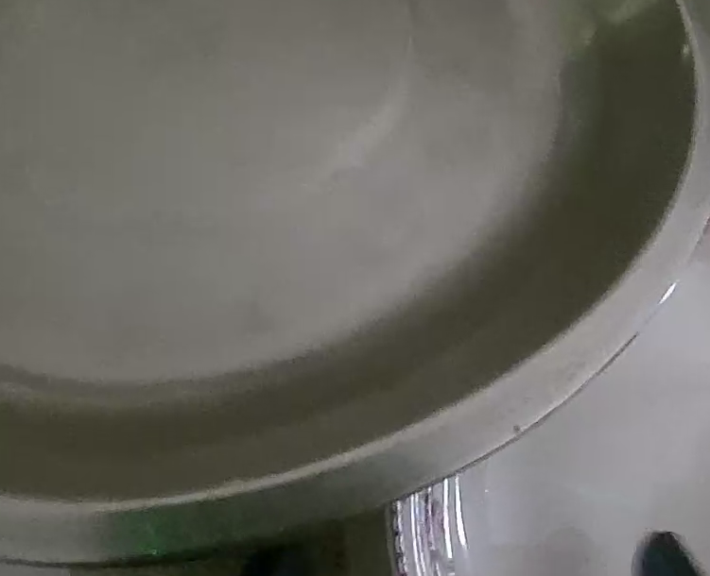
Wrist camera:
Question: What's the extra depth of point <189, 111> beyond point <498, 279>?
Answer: Around 20 millimetres

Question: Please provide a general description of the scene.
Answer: A large, round, metallic-looking vessel with a broad rim fills most of the view and is cut off by the edges of the photo. Beyond its rim at the lower right is a pale surface, with a shiny ridged edge and a dark shape near the bottom. The image is somewhat blurry.

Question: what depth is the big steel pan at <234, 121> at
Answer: Around 131 millimetres

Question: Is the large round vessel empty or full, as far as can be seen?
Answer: It appears empty

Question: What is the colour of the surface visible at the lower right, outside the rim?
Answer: White or pale grey

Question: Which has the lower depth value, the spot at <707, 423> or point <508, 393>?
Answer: Point <508, 393>

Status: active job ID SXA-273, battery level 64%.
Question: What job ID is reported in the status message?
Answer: SXA-273

